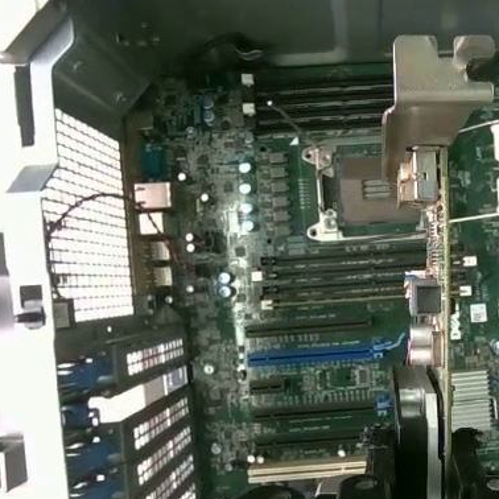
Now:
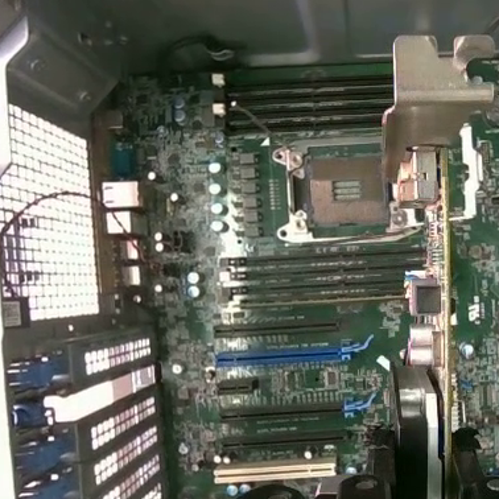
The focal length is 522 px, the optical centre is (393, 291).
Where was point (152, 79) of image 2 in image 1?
[180, 80]
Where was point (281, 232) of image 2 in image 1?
[311, 232]
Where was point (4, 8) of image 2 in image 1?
[51, 10]
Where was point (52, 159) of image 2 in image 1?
[89, 160]
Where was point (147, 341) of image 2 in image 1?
[179, 341]
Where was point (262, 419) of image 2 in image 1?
[294, 418]
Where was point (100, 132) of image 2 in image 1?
[131, 134]
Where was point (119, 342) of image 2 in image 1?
[153, 343]
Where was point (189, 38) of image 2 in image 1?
[220, 39]
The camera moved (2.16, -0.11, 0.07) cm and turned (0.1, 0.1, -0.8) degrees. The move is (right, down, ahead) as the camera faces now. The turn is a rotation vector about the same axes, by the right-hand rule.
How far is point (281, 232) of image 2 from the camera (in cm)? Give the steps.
Same point in image 1: (311, 232)
Lens distortion: small
Without the rotation = (311, 232) rotated by (-0.1, -0.1, 0.8) degrees = (311, 232)
Disparity in x = 311 - 281 = 30 px
Pixels from centre = 311 - 393 = -82 px
Depth = (focal length * move right - pixels from centre * move ahead) / disparity = (522 * 2.16 - (-82) * 0.07) / 30 = (1127.52 - (-5.74)) / 30 = 1133.26 / 30 = 37.8 cm
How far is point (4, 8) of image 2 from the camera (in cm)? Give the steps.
Same point in image 1: (51, 10)
Lens distortion: too large to triangulate
Estimated depth: about 22.8 cm
